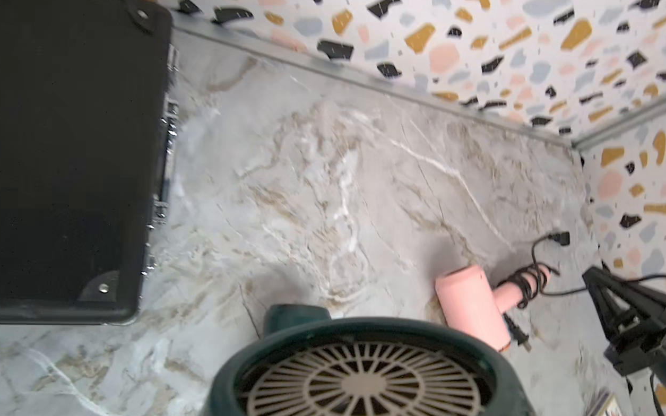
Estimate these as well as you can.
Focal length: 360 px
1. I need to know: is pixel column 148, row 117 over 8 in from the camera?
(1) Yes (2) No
1
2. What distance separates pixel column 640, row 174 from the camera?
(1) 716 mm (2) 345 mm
1
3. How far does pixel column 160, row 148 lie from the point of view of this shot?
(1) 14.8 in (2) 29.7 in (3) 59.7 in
1
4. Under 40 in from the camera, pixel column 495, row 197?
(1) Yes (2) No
1
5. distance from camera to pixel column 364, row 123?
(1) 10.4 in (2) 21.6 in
2
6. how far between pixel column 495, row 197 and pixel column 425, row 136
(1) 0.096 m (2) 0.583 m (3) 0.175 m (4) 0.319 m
3
